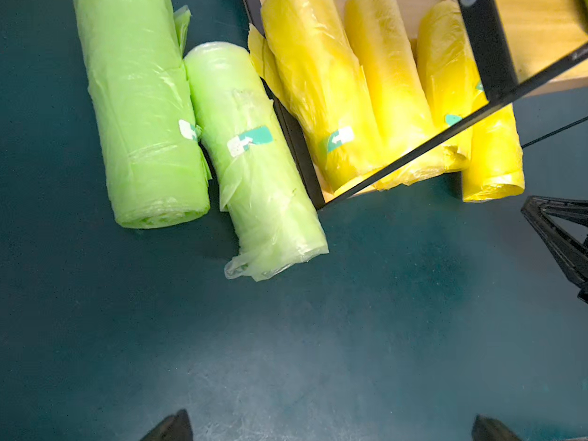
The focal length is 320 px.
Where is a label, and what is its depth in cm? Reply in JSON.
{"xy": [257, 135], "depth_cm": 19.5}
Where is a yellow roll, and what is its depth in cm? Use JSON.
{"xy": [326, 98], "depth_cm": 20.8}
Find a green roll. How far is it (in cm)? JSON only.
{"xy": [264, 198], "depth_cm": 19.4}
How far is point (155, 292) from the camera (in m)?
0.20
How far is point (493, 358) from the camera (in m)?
0.34
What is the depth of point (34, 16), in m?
0.19
